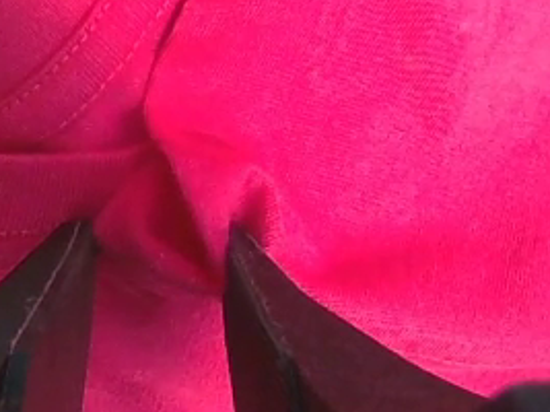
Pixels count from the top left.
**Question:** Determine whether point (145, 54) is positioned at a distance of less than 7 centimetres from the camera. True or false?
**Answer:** False

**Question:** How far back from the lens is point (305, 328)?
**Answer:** About 9.8 centimetres

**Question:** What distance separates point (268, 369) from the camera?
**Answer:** About 8.5 centimetres

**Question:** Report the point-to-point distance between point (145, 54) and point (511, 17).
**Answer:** About 6.7 centimetres

